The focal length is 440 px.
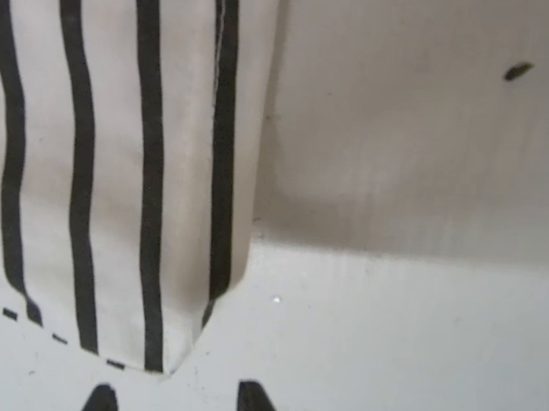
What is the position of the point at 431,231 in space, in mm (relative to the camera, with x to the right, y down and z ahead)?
(40, 6, 134)

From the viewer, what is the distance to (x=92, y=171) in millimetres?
112

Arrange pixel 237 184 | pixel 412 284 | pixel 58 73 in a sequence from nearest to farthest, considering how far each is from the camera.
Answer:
pixel 58 73 → pixel 237 184 → pixel 412 284

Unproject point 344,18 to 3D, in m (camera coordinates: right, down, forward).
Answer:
(0.015, -0.041, 0.107)

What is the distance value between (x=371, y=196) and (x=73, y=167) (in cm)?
8.1

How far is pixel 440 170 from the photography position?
127 mm

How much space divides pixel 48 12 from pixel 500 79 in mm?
108

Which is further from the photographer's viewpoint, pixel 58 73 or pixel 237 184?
pixel 237 184

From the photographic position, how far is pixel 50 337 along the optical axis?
0.467ft

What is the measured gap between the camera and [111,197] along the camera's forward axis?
4.60 inches

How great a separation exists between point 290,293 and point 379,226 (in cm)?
3.2

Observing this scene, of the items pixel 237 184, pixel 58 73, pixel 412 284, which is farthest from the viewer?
pixel 412 284

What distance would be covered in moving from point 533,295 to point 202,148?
0.326ft

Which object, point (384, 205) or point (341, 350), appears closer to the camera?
point (384, 205)

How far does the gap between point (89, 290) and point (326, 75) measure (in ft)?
0.295

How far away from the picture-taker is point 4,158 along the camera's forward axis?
107 mm

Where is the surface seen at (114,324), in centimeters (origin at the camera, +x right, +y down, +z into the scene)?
(-5.1, 3.5, 13.6)

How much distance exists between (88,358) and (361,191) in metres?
0.104

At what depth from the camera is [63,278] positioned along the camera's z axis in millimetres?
127

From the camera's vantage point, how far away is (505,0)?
0.360 ft

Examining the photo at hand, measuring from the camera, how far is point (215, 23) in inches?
3.94

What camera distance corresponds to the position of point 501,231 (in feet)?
0.446

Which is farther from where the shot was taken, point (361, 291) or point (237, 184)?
point (361, 291)
